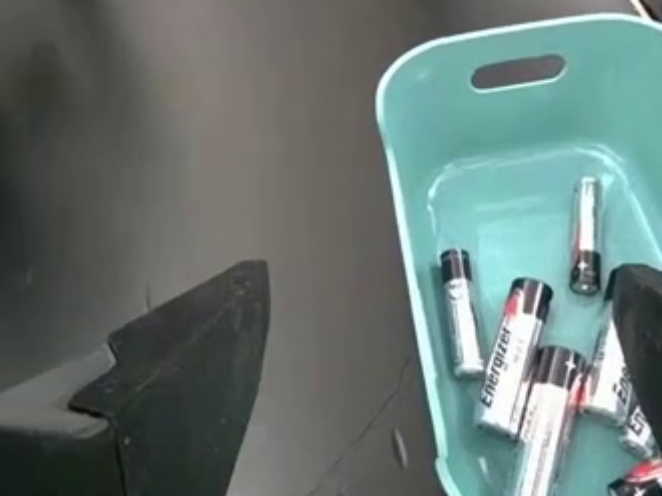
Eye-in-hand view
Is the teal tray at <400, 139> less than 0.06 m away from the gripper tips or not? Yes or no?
No.

